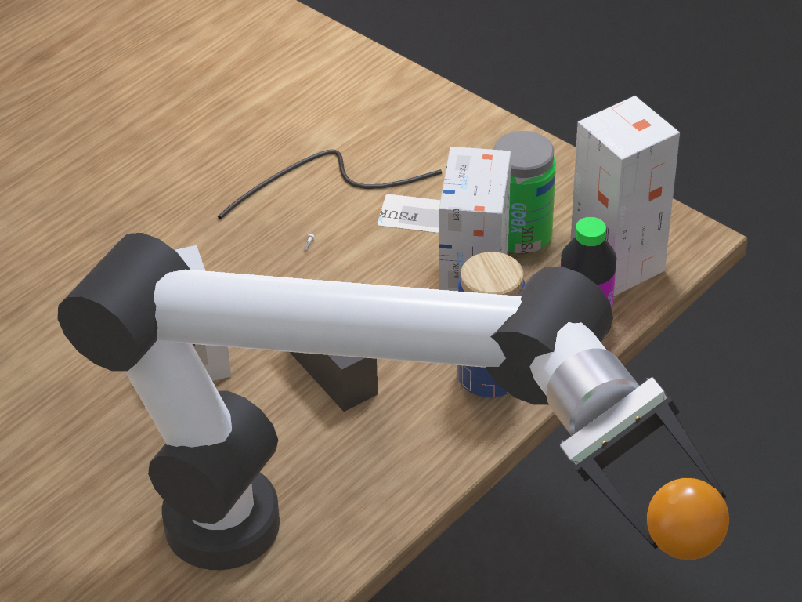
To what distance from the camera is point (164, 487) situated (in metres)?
1.808

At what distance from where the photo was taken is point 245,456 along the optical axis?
179.3 cm

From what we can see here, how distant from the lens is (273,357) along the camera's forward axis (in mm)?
2054

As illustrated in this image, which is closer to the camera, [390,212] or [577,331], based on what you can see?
[577,331]

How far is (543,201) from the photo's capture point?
6.926ft

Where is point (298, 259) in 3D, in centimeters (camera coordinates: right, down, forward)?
(-11.4, -4.6, 216.1)

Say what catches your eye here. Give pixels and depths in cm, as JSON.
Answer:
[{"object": "card", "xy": [410, 213], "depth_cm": 221.2}, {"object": "jar", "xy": [529, 190], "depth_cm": 209.0}]

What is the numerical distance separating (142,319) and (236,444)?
0.565ft

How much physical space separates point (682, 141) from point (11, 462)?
5.639ft

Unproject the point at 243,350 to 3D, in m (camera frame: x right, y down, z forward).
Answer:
(-0.167, 0.053, 2.062)

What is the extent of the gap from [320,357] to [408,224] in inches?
10.62

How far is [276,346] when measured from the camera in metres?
1.717

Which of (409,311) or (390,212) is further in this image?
(390,212)

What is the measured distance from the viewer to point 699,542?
1.506m

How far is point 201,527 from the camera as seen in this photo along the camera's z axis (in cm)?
184.8

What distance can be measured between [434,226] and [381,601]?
2.284ft

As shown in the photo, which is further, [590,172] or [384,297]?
[590,172]

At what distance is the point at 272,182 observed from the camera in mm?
2255
